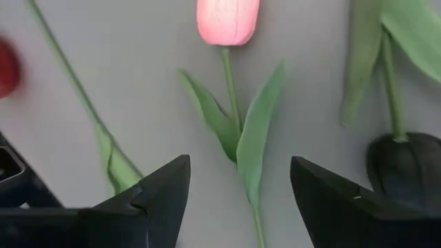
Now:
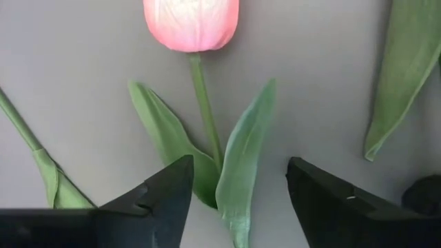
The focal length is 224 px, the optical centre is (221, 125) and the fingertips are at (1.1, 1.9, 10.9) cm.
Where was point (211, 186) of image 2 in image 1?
[233, 144]
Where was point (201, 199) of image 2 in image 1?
[225, 152]
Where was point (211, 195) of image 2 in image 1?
[232, 151]
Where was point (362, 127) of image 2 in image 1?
[339, 99]
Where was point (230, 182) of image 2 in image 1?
[248, 142]
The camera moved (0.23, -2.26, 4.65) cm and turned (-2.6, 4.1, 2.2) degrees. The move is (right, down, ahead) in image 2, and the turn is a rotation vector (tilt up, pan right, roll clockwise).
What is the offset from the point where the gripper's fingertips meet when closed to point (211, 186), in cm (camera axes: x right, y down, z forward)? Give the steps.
Same point in image 1: (233, 144)
Lens distortion: small
With the camera's turn undone = (233, 144) rotated by (2.6, -4.1, -2.2) degrees = (217, 134)
Shift in y = 134 - 186 = -52 px
Pixels from centre = 134 - 125 = 9 px
Depth = (focal length * move down - pixels from centre * move ahead) / shift = (224 * (-2.26) - 9 * 4.65) / (-52) = (-506.24 - 41.85) / (-52) = -548.09 / (-52) = 10.5 cm
Right of the camera = (x - centre x) * depth / focal length = (211 - 221) * 10.5 / 224 = -0.5 cm
Down from the camera = (y - centre y) * depth / focal length = (186 - 125) * 10.5 / 224 = 2.9 cm
From the fingertips = (right, down, depth) - fingertips = (-0.5, 2.9, 10.5) - (1.1, 1.9, 10.9) = (-1.6, 1.0, -0.4) cm
Would the fingertips close on that exact spot? yes
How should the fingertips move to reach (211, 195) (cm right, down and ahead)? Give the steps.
Same point in image 1: (232, 151)
Lens distortion: small
With the camera's turn undone = (232, 151) rotated by (2.6, -4.1, -2.2) degrees = (217, 141)
Shift in y = 141 - 195 = -54 px
Pixels from centre = 141 - 125 = 16 px
Depth = (focal length * move down - pixels from centre * move ahead) / shift = (224 * (-2.26) - 16 * 4.65) / (-54) = (-506.24 - 74.4) / (-54) = -580.64 / (-54) = 10.8 cm
Right of the camera = (x - centre x) * depth / focal length = (211 - 221) * 10.8 / 224 = -0.5 cm
Down from the camera = (y - centre y) * depth / focal length = (195 - 125) * 10.8 / 224 = 3.4 cm
From the fingertips = (right, down, depth) - fingertips = (-0.5, 3.4, 10.8) - (1.1, 1.9, 10.9) = (-1.6, 1.5, -0.1) cm
Would the fingertips close on that exact spot? maybe
